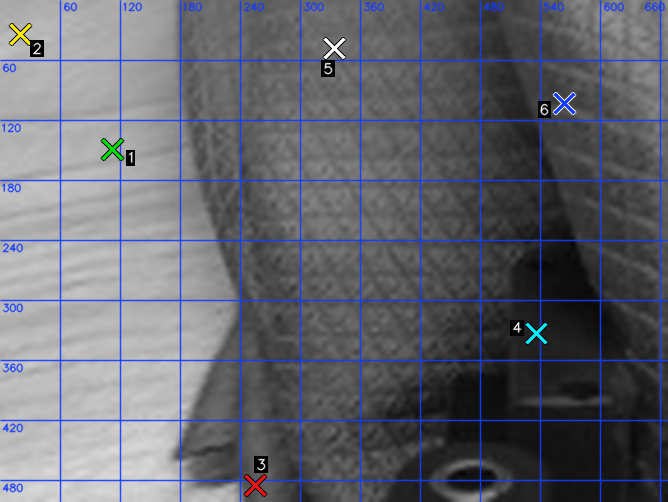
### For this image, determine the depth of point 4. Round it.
0.08 meters

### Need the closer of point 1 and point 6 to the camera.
point 6

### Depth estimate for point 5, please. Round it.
0.10 meters

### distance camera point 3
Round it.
0.10 meters

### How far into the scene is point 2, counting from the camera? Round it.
0.15 meters

